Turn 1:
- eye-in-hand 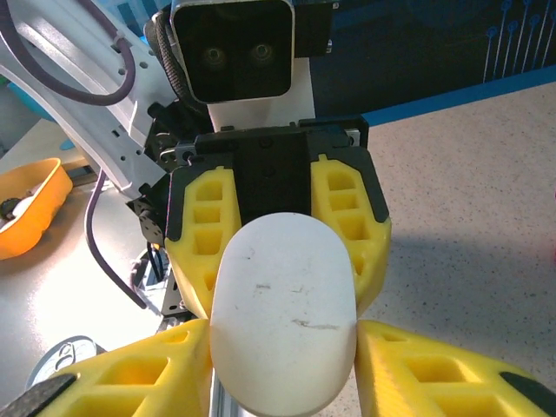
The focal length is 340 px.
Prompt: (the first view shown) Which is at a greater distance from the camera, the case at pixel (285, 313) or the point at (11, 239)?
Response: point at (11, 239)

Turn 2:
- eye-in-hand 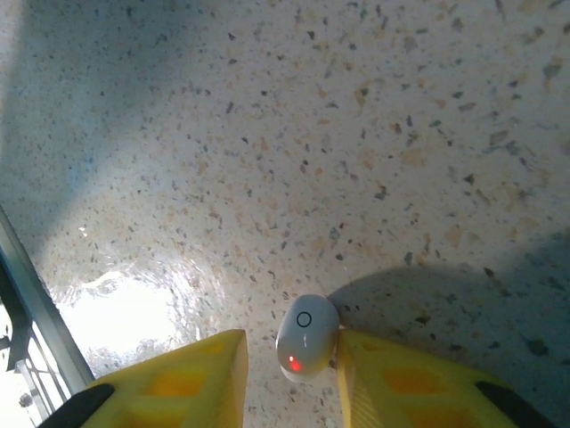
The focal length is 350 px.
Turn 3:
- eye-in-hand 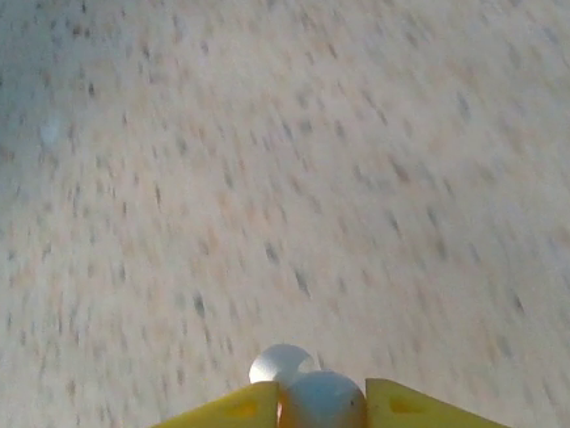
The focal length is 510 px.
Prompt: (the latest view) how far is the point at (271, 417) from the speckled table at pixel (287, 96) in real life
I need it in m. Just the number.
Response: 0.089

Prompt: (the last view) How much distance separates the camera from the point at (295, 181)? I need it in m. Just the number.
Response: 0.139

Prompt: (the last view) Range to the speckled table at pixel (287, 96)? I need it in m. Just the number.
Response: 0.140

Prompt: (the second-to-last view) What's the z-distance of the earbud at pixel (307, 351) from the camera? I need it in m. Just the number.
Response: 0.091

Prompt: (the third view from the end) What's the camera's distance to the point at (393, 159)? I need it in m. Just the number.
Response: 0.560

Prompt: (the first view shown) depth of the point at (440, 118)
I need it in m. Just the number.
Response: 0.612

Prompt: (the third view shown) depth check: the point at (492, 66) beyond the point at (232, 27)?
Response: nope

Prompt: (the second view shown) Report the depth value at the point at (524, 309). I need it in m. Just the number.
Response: 0.072

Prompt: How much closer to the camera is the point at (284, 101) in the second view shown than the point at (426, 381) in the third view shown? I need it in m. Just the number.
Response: 0.026

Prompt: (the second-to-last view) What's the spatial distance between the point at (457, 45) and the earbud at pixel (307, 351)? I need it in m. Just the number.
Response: 0.080

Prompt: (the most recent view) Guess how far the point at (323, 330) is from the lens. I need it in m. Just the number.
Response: 0.136

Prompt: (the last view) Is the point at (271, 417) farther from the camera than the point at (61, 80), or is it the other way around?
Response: point at (61, 80)

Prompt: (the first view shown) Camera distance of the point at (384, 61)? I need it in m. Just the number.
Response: 0.642

